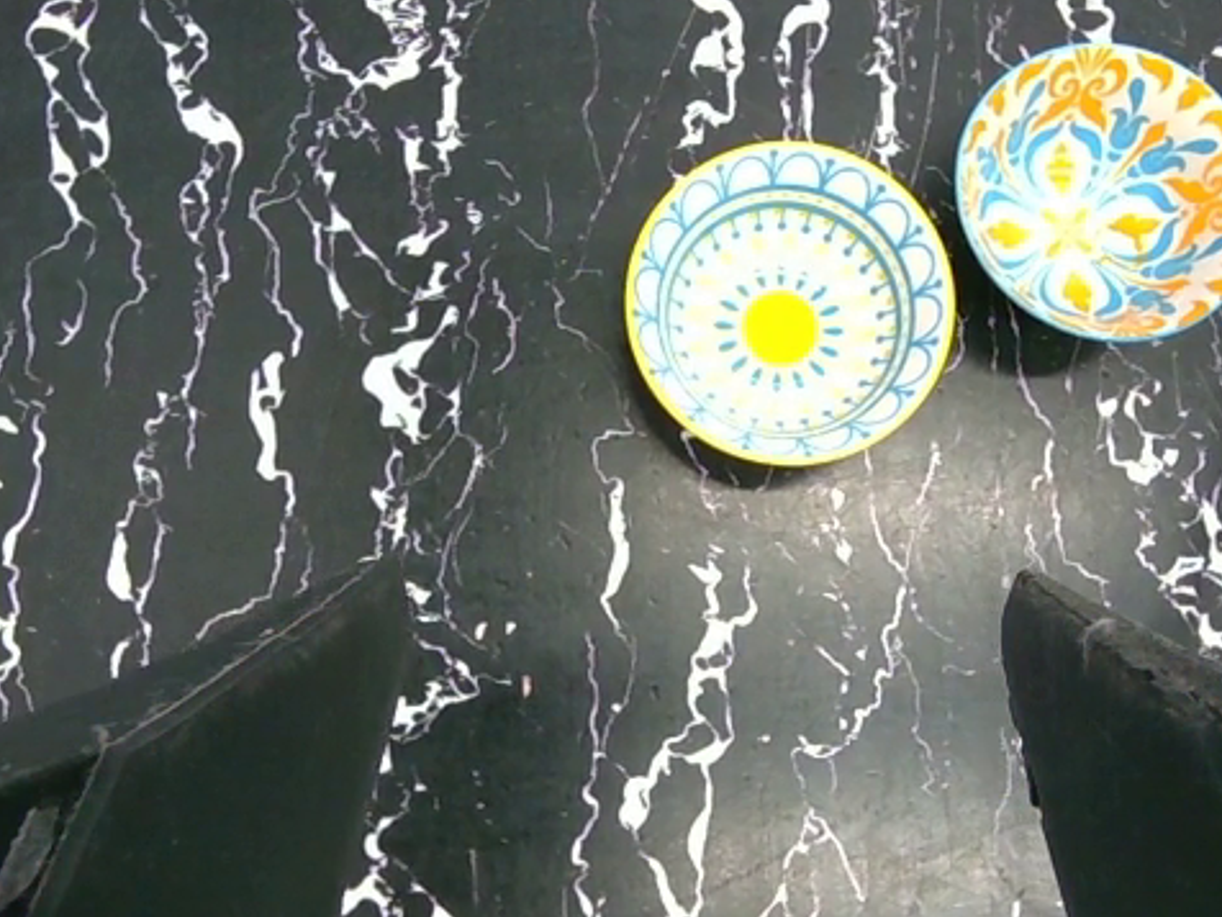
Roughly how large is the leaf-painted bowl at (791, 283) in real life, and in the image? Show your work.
Actual size ≈ 12.2 cm
Edge pixels: (627, 303), (953, 303)
Size in pixels = 953 − 627 = 326 px
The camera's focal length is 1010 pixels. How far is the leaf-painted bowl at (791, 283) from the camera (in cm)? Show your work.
Depth = focal length × actual size / size in pixels = 1010 × 12.2 / 326 = 37.8 cm
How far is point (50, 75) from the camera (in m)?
0.421
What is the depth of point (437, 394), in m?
0.415
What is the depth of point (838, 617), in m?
0.413
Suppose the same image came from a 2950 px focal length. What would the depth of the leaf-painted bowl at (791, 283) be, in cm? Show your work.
Depth = focal length × actual size / size in pixels = 2950 × 12.2 / 326 = 110.4 cm
